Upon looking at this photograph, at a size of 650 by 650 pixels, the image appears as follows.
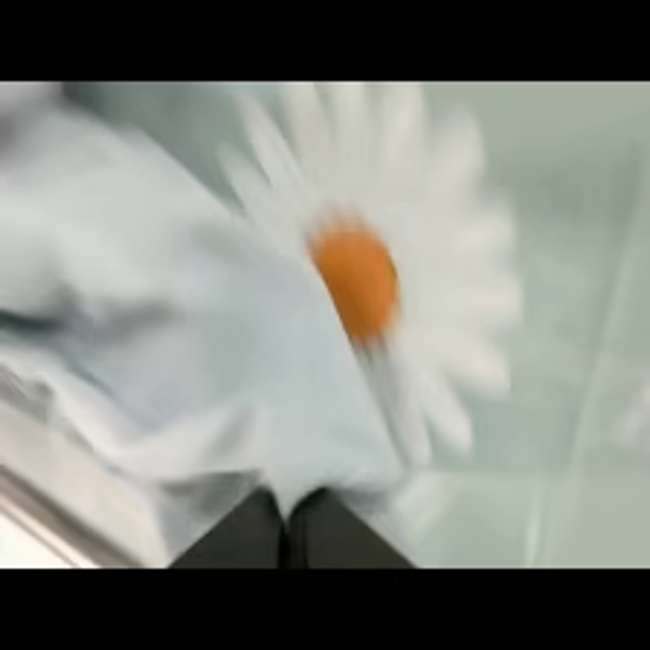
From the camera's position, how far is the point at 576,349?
0.701 ft

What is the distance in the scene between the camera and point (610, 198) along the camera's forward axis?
19.5 cm

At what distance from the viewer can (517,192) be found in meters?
0.21

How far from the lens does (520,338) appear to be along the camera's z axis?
224mm

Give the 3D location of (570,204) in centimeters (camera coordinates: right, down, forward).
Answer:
(8.7, -4.8, 20.2)

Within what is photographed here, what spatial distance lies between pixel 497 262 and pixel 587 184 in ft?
0.12

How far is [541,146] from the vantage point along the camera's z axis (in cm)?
20.2

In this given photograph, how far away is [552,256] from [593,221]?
0.02 meters

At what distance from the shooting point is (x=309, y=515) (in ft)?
0.53

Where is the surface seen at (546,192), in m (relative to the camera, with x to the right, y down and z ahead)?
(0.082, -0.052, 0.205)

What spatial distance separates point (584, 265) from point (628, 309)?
0.060 feet

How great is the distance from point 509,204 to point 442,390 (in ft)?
0.23

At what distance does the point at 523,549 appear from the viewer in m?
0.25

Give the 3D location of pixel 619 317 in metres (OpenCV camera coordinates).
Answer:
(0.103, -0.013, 0.203)

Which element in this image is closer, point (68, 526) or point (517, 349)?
point (517, 349)

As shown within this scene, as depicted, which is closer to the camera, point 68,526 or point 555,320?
point 555,320

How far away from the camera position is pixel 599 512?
22.4 cm

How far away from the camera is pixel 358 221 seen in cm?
25.1

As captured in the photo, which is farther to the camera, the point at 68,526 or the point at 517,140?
the point at 68,526

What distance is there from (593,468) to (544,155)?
0.337 feet

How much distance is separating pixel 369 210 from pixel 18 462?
14.19 inches
